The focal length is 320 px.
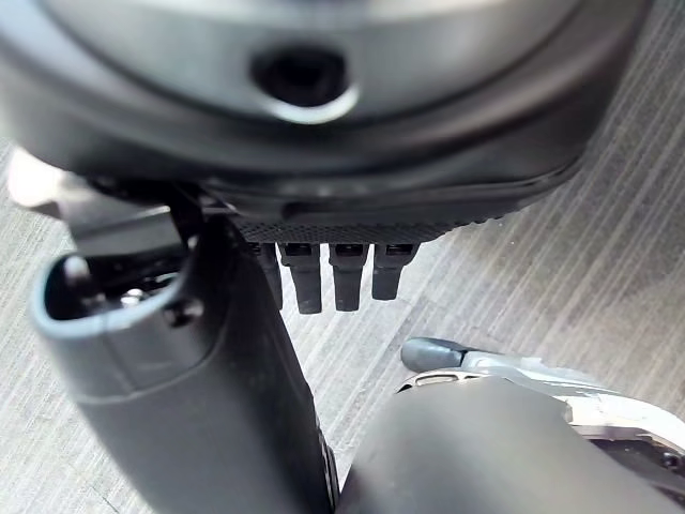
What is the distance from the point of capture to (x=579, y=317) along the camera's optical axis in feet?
1.870

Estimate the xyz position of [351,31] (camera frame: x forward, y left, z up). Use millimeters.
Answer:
(39, -1, 28)

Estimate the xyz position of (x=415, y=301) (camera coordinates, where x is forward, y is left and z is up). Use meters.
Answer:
(0.635, -0.145, -0.066)

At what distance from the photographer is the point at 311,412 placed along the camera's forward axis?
0.260 feet

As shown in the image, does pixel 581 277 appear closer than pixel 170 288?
No

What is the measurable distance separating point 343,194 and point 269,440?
48mm

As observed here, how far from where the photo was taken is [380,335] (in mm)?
646

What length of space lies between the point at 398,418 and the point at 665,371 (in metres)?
0.683

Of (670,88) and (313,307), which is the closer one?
(313,307)

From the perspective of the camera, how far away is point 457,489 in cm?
7.5

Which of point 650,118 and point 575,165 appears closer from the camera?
point 575,165

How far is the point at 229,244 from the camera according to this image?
0.062m

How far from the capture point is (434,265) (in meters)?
0.631

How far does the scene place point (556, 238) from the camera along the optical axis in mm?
585

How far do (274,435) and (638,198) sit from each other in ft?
2.422

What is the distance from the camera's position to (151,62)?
0.129 feet

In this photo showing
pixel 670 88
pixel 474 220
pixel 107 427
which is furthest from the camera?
pixel 670 88

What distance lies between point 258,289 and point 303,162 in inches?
1.07

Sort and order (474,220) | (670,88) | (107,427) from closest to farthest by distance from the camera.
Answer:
1. (107,427)
2. (474,220)
3. (670,88)

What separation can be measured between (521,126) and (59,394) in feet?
2.801

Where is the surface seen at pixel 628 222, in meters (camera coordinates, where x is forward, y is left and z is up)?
(0.560, -0.496, 0.079)

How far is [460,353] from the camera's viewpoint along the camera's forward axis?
1.691ft

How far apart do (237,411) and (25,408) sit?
2.918 ft
